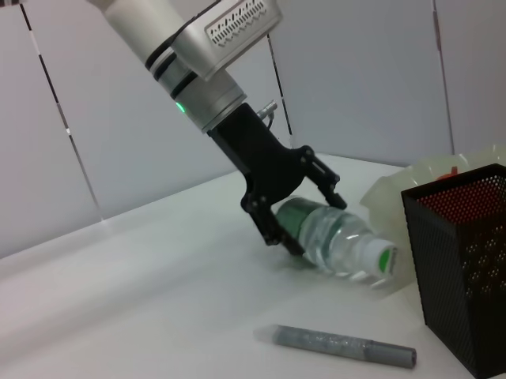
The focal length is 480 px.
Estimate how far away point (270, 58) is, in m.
0.944
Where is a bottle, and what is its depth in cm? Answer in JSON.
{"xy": [337, 242], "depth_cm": 44.5}
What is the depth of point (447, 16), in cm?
57.2
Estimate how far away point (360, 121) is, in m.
0.784
